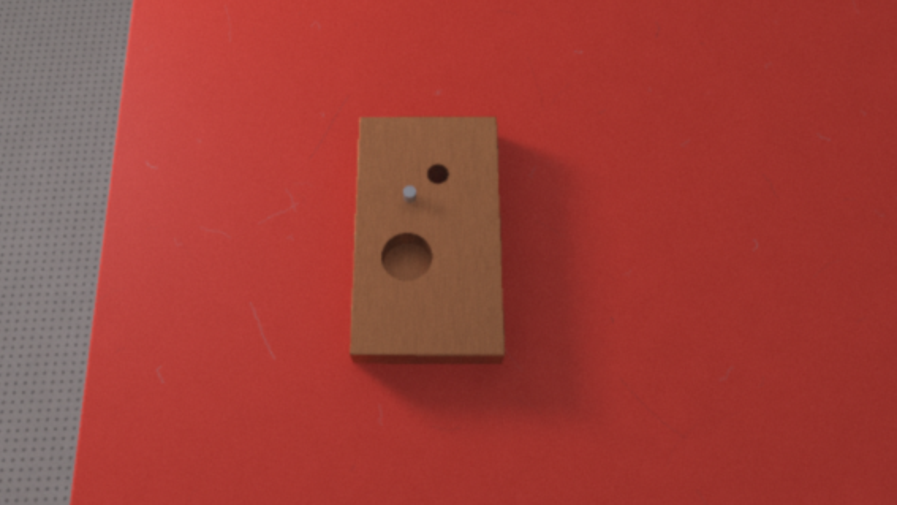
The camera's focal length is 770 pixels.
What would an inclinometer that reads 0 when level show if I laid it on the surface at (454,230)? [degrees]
0

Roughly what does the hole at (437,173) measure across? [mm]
11

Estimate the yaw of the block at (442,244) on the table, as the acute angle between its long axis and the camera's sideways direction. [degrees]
90

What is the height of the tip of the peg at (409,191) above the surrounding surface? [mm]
7

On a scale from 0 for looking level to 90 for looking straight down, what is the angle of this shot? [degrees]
70

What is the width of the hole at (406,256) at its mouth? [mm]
25

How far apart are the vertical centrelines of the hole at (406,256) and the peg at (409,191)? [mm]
32

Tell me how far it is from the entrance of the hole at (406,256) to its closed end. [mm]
15

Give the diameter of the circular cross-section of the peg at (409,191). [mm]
6

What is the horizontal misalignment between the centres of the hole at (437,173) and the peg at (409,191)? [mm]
19

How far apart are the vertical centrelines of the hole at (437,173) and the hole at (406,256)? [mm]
47

